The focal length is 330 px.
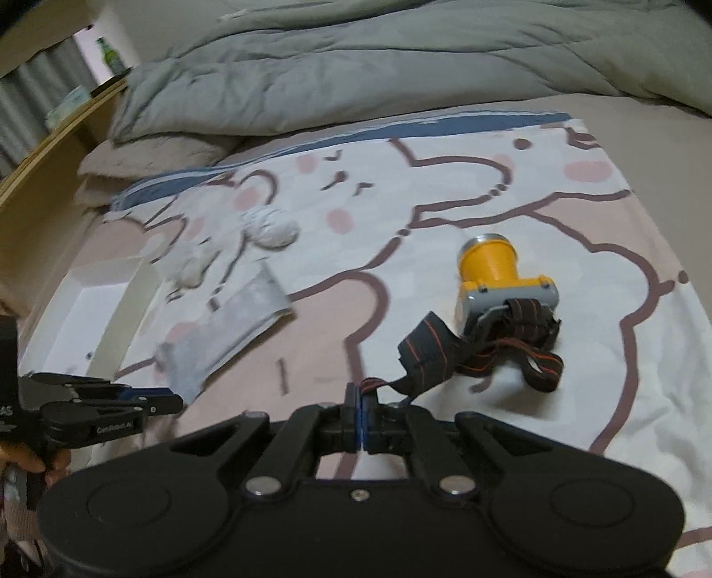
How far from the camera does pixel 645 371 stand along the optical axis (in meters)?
0.177

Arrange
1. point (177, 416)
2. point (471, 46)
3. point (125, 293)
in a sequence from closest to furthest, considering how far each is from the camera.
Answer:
point (177, 416)
point (125, 293)
point (471, 46)

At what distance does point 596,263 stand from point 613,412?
0.452 feet

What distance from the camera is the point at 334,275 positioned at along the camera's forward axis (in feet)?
1.080

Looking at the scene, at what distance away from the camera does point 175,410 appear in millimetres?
267

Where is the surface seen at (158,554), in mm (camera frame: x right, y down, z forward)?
(-31, 37, 32)

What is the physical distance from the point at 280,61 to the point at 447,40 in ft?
1.203

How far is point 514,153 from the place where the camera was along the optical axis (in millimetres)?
356

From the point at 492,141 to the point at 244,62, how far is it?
0.602 metres

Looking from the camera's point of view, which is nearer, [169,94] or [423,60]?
[423,60]

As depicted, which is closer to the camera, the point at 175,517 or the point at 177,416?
the point at 175,517

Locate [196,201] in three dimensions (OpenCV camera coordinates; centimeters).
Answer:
(-29.6, -19.2, 51.4)

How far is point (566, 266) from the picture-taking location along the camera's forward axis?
255 mm

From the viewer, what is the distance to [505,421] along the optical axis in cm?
20.3

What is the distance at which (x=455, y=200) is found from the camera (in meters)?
0.342

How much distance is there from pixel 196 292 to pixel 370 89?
46.2cm

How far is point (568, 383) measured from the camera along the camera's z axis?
0.201 m
